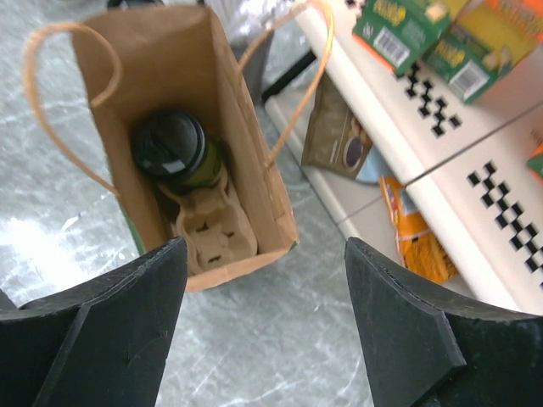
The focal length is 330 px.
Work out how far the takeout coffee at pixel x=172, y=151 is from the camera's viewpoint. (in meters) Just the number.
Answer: 0.375
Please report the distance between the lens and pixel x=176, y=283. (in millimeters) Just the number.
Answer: 130
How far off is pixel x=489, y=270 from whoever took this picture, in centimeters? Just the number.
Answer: 30.9
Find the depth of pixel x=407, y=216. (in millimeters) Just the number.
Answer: 471
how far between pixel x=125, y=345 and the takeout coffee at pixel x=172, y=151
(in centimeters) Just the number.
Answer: 31.1
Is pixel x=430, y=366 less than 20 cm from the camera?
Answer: Yes.
